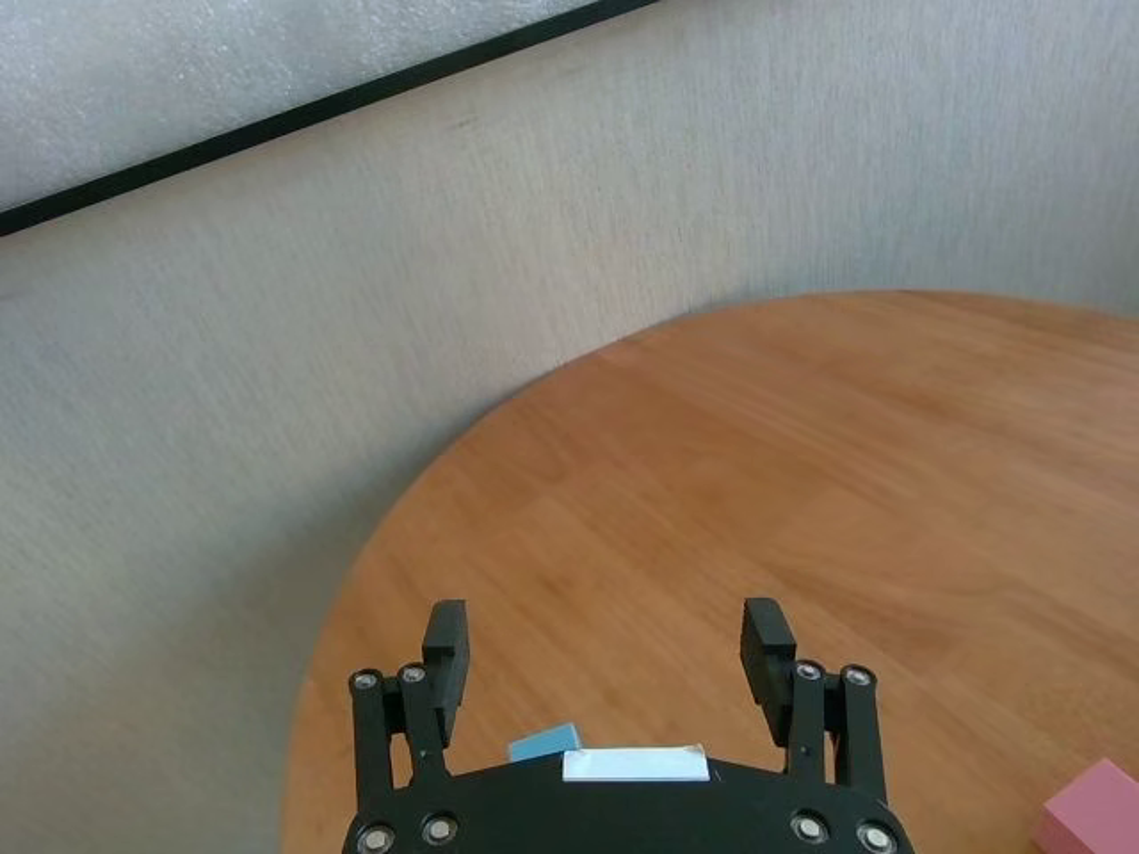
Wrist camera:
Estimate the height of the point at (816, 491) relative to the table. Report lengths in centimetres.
0.0

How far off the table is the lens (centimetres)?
31.6

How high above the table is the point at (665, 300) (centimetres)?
1.7

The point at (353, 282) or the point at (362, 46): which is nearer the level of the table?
point at (353, 282)

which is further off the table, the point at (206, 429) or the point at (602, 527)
point at (206, 429)

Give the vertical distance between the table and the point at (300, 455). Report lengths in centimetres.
2.0

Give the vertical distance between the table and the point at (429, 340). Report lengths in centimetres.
6.8

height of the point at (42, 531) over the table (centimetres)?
4.9

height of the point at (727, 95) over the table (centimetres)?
15.7

